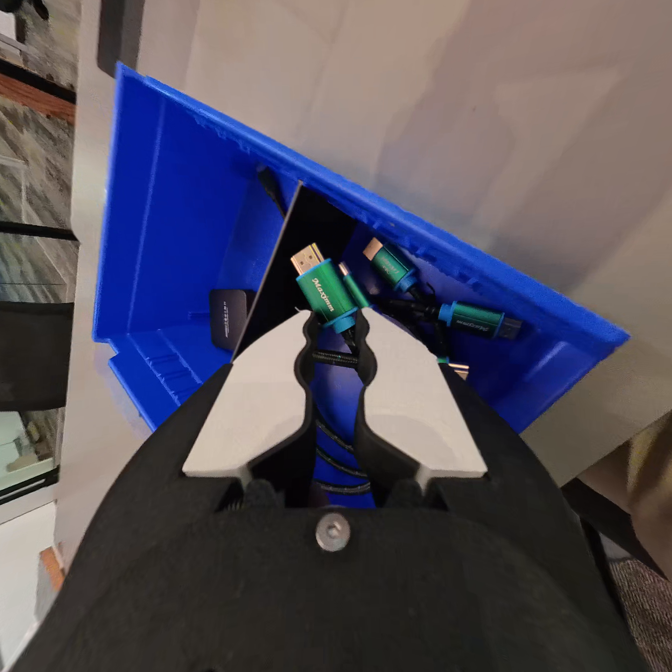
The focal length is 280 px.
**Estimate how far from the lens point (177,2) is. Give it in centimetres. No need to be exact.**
It's 28 centimetres away.

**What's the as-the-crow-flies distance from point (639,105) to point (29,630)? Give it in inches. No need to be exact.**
They're about 200 inches apart.

